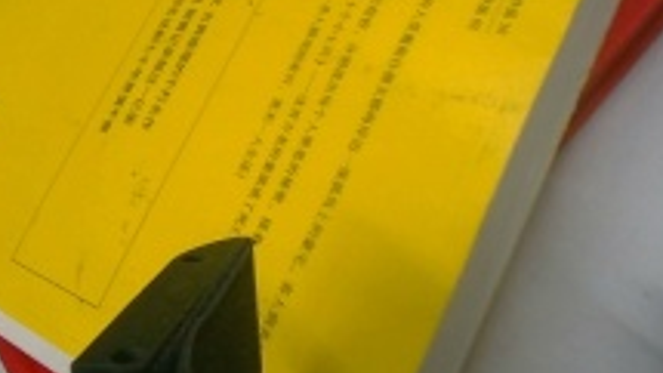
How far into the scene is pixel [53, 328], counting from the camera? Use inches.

6.5 inches

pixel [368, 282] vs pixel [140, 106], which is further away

Pixel [140, 106]

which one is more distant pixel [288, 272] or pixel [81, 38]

Pixel [81, 38]

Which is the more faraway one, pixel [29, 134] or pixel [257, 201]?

Pixel [29, 134]

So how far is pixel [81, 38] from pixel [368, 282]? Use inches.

4.6 inches

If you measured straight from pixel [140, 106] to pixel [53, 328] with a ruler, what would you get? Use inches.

2.3 inches

